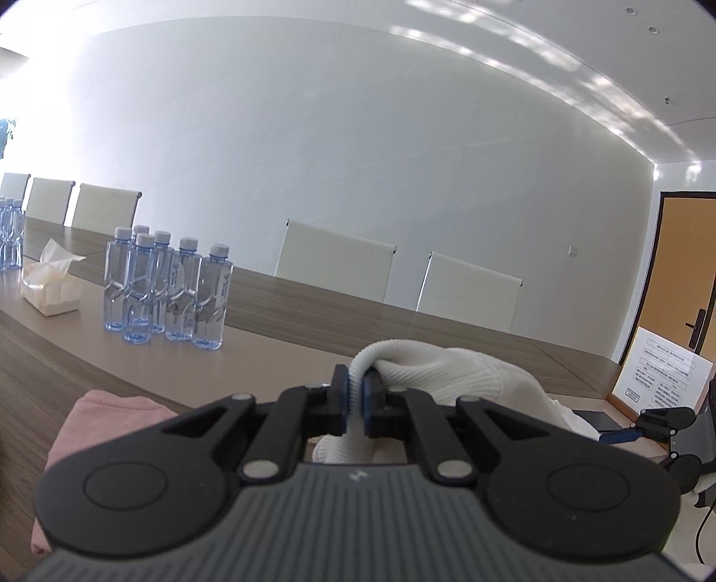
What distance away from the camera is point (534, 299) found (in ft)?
8.013

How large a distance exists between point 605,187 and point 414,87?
1874mm

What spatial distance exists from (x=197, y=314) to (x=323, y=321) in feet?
1.200

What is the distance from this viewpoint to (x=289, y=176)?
7.240 feet

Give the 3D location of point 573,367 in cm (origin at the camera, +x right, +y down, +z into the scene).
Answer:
(72.9, 24.2, 95.0)

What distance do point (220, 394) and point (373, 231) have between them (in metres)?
2.011

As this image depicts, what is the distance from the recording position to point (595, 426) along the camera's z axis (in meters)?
0.533

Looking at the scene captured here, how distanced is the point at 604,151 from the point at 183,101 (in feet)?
11.788

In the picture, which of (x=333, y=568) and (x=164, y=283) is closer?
(x=333, y=568)

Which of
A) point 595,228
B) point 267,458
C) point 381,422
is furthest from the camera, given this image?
point 595,228

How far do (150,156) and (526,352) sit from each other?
2806 mm

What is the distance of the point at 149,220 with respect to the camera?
2.228 metres

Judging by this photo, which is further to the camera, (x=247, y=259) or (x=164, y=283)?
(x=247, y=259)

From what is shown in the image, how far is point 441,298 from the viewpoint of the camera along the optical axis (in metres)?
1.234

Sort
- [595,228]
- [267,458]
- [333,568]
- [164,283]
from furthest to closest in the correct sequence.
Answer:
[595,228] > [164,283] > [267,458] > [333,568]

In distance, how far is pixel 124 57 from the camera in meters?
1.869

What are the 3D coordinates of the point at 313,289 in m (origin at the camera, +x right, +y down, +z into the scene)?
(-0.150, -0.023, 1.083)

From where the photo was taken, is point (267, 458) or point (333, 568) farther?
point (267, 458)

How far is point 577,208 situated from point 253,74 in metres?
2.779

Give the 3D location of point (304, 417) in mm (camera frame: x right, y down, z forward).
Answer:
(-16, 34, 90)

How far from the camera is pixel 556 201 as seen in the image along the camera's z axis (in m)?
2.281

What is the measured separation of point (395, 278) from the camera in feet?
7.780

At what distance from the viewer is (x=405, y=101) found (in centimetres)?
210.8
